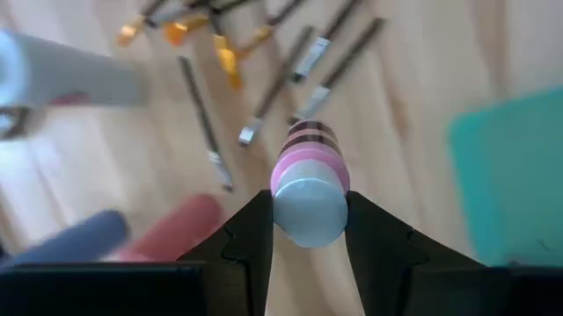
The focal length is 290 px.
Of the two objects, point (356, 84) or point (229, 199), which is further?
point (229, 199)

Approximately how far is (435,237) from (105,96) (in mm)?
359

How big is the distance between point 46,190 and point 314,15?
369 millimetres

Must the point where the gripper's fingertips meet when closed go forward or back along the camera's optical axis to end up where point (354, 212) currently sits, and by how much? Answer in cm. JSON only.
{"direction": "back", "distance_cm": 2.0}

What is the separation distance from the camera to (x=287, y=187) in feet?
0.321

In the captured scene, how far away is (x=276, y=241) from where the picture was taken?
1.066 feet

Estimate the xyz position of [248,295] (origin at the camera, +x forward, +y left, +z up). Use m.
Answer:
(0.066, 0.008, -0.032)

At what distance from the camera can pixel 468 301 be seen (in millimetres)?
43

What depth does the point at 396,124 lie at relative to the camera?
0.952 ft

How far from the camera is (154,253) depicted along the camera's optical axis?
19.8 cm

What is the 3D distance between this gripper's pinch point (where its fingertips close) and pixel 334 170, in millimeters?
19

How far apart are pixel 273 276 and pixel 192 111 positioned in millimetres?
210

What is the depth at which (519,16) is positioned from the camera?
263mm

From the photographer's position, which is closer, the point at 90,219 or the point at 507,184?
the point at 507,184

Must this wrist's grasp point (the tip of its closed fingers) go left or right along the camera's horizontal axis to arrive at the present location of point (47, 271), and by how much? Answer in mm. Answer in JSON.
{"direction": "left", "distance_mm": 39}

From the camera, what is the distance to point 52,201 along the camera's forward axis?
0.341 meters

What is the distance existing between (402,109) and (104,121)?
0.324 m

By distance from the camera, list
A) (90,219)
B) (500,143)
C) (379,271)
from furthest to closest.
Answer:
(90,219) > (500,143) > (379,271)

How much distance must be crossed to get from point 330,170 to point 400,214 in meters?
0.233

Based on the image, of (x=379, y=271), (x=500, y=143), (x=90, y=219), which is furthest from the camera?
(x=90, y=219)

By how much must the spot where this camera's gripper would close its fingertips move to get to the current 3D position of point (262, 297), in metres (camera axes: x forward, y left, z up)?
(-0.025, 0.016, -0.022)

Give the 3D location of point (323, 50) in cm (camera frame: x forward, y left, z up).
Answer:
(28.3, -4.0, 11.0)

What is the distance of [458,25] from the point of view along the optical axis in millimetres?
269

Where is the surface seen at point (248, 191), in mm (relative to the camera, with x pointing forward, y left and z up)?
(317, 39, -35)

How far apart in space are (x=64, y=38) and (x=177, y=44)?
12.7 cm

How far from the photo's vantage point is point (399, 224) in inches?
3.06

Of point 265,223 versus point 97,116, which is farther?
point 97,116
